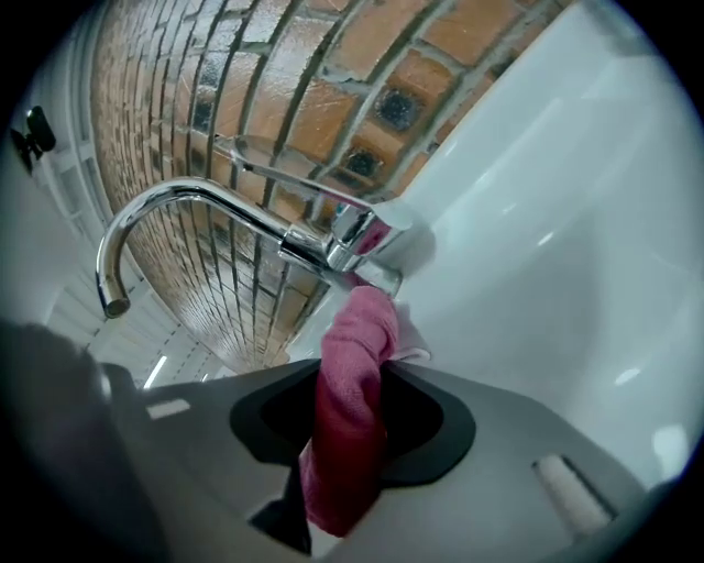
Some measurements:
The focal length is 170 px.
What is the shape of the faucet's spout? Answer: The spout is curved like a hook, bending over towards its open end.
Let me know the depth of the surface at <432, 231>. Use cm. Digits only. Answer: 12.9
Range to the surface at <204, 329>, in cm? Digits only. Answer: 111.9
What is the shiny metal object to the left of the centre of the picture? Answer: It is a chrome faucet.
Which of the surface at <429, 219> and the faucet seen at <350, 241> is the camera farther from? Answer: surface at <429, 219>
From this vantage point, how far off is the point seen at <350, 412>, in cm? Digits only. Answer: 6.7
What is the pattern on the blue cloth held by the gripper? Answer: The cloth is pink and plain, not blue.
